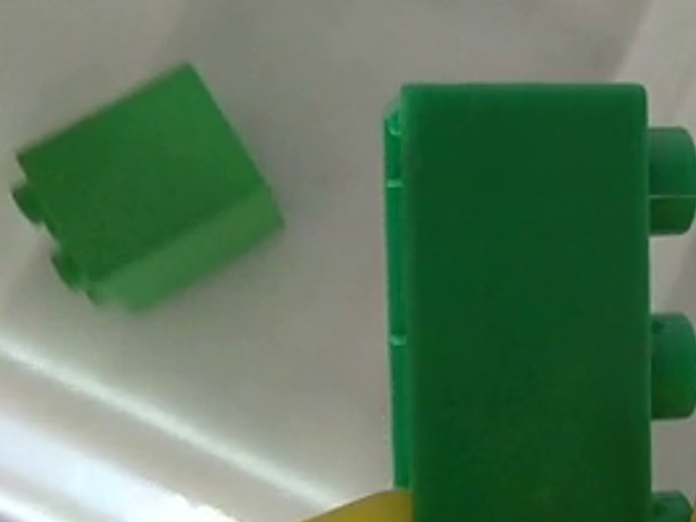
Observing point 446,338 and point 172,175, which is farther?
point 172,175

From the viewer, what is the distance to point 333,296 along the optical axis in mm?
240

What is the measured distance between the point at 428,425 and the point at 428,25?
0.628 feet

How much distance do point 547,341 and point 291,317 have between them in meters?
0.168

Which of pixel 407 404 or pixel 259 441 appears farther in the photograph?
pixel 259 441

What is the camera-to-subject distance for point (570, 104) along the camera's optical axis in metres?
0.073

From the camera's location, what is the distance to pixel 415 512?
0.250ft

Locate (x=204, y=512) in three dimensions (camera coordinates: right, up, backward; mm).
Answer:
(-25, -45, -193)

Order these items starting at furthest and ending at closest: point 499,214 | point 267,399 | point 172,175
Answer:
point 267,399, point 172,175, point 499,214

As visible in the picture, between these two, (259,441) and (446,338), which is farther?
(259,441)

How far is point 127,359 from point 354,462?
0.179 ft

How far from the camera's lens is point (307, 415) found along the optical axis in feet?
0.769

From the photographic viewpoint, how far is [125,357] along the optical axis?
23.9 centimetres

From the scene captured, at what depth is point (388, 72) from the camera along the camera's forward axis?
25.1 centimetres

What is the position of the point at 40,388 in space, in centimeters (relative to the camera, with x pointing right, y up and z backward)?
(-6.2, -2.6, -22.8)

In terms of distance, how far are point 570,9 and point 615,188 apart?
0.626 ft

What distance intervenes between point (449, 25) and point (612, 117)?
18.6cm

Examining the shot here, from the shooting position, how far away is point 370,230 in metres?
0.243

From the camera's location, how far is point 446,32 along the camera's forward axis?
25.2 cm

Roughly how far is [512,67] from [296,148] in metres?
0.056

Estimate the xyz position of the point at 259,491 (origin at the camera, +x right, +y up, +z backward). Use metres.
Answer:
(-0.018, -0.049, -0.230)

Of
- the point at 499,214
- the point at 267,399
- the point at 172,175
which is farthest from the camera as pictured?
the point at 267,399

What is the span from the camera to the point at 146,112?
8.54 inches
